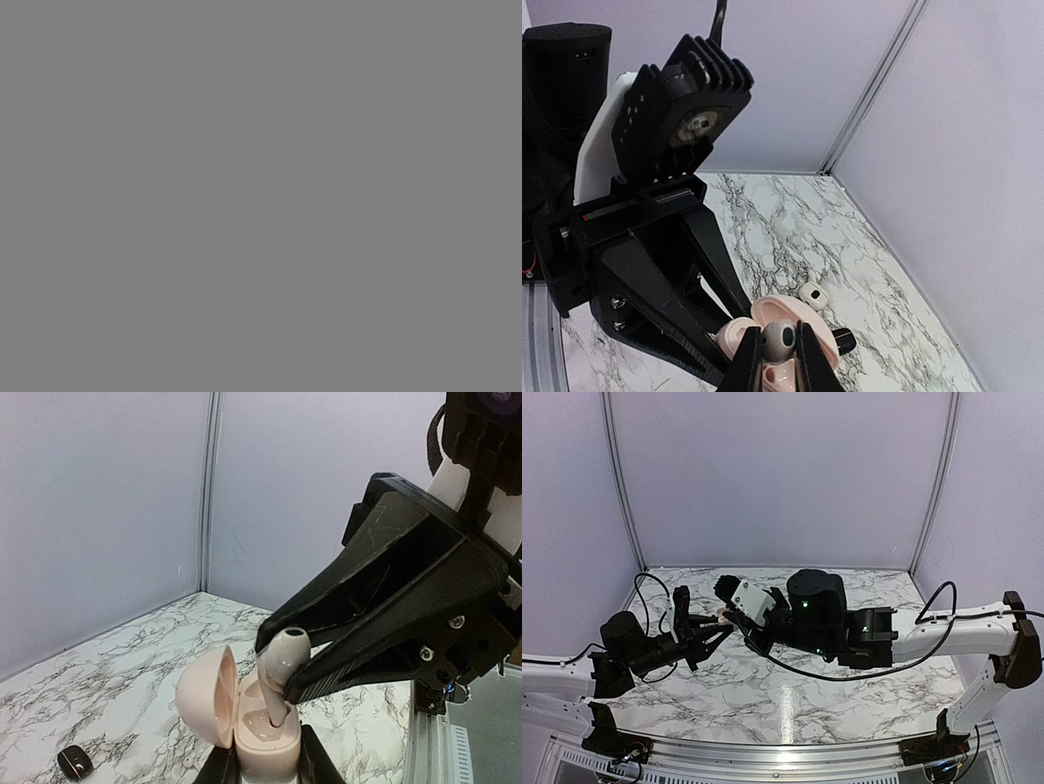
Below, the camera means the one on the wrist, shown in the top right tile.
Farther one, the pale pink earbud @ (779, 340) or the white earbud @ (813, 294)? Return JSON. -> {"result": "white earbud"}
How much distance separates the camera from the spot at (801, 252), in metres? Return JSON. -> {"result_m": 0.554}
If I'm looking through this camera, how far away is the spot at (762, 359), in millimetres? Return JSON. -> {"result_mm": 72}
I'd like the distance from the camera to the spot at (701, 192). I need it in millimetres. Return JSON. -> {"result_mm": 167}
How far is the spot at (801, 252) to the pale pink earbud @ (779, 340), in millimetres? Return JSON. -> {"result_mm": 483}
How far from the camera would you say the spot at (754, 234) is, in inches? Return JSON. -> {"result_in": 21.4}
